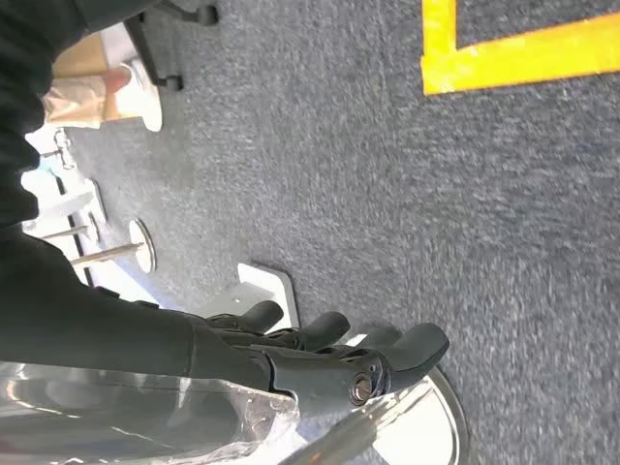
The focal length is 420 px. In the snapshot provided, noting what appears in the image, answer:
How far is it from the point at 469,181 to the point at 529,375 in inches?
12.96

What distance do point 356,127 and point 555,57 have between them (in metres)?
0.37

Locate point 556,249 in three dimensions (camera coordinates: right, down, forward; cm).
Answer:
(34.4, 2.4, 57.4)

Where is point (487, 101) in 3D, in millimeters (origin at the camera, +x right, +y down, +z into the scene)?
(253, -187, 590)

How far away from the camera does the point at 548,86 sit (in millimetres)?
524

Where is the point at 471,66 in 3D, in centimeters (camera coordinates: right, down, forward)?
(23.1, -23.8, 59.4)

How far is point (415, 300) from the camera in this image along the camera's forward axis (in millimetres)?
813

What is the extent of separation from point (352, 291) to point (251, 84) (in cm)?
56.1

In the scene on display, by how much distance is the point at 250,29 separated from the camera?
3.202ft

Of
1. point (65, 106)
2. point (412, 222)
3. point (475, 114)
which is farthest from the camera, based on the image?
point (65, 106)

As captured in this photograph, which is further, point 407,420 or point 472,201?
point 407,420

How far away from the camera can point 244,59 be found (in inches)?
40.55

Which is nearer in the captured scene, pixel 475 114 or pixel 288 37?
pixel 475 114

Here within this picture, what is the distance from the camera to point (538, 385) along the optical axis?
0.66 m

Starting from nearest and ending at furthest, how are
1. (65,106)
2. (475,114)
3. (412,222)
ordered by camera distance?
(475,114), (412,222), (65,106)

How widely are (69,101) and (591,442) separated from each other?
1.64 m

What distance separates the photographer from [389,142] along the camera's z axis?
0.75m

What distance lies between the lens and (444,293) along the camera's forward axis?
29.58 inches

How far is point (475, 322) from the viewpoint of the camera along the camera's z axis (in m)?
0.72

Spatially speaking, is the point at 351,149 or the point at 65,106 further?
the point at 65,106

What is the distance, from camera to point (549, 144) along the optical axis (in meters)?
0.54

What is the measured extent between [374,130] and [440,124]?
0.14 m

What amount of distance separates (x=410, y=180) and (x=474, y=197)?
0.12m
